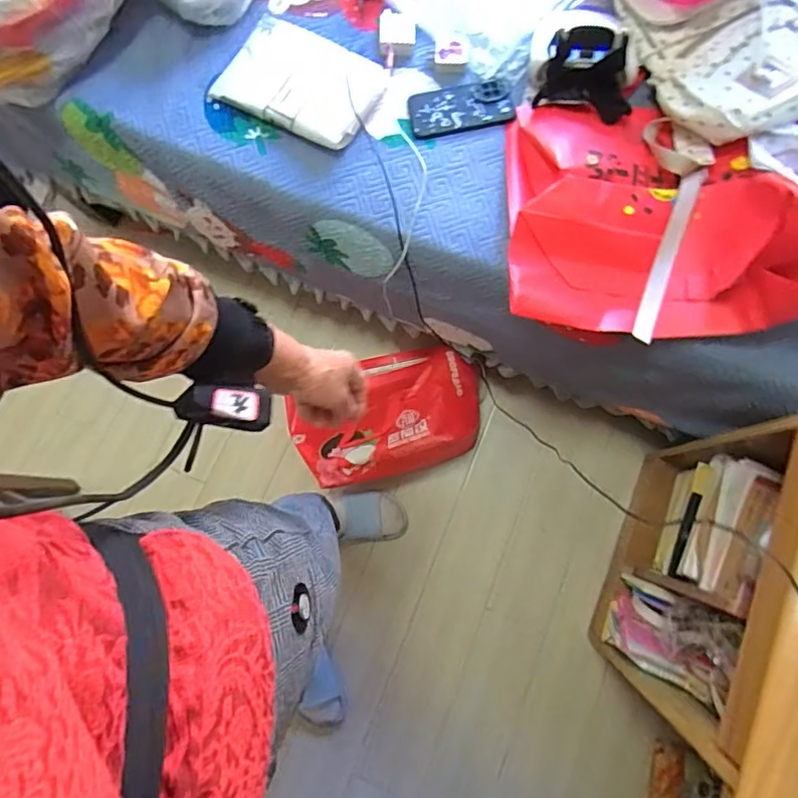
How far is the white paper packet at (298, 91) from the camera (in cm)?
90.3
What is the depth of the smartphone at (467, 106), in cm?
90.2
